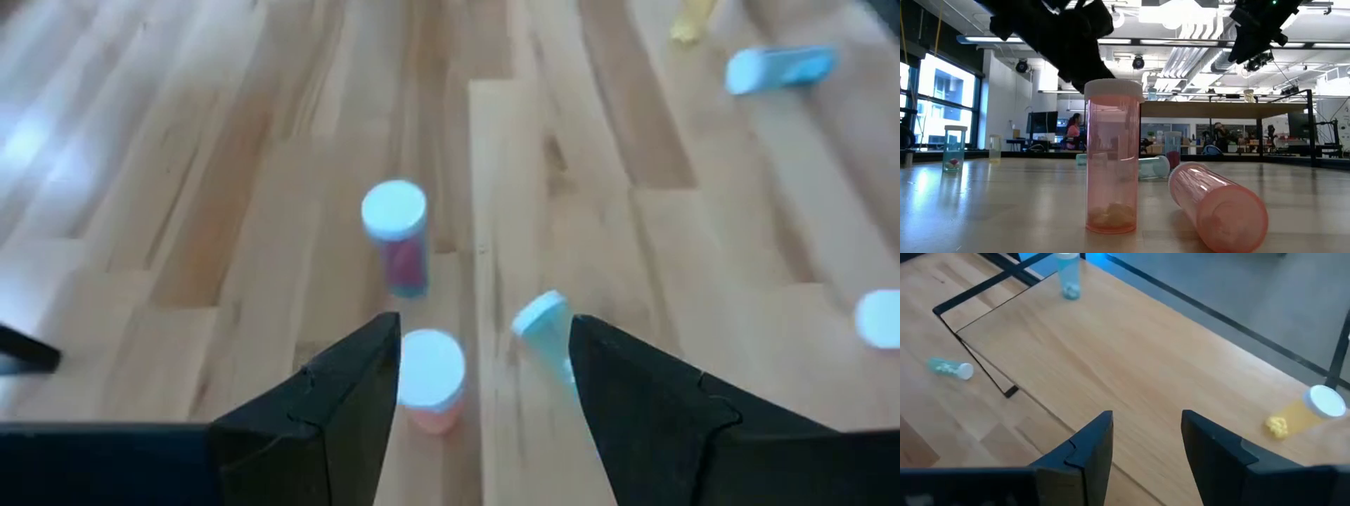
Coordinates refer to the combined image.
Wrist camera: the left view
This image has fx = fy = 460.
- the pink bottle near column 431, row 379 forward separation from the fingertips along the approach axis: 1.2 inches
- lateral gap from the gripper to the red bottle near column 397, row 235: 1.3 inches left
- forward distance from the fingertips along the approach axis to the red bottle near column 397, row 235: 3.1 inches
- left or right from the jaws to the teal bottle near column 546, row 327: right
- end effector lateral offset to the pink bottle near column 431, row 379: 0.7 inches left
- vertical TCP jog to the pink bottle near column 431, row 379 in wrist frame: 1.3 inches down
